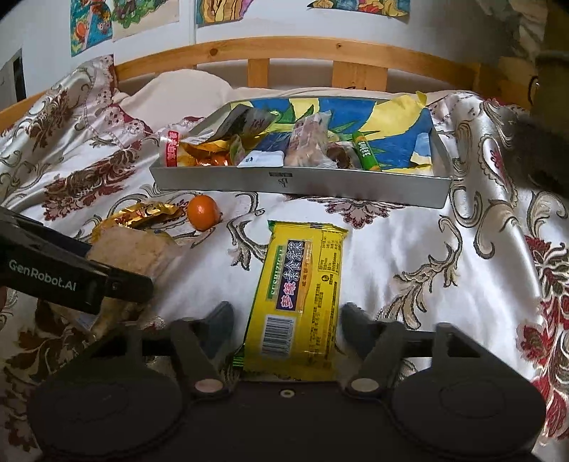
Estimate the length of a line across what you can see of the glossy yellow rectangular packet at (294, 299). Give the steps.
True span ≈ 5.1 cm
Opposite edges: (254, 296), (338, 304)
Apparent span = √((338 − 254)² + (304 − 296)²) = 84 px
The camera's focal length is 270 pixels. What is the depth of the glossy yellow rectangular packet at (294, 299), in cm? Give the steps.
Depth = focal length × true span ÷ apparent span = 270 × 5.1 ÷ 84 = 16.4 cm
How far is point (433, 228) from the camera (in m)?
0.21
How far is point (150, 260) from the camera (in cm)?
17.1
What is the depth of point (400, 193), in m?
0.23
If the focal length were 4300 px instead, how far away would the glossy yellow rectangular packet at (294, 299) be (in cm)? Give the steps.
Depth = focal length × true span ÷ apparent span = 4300 × 5.1 ÷ 84 = 261.1 cm
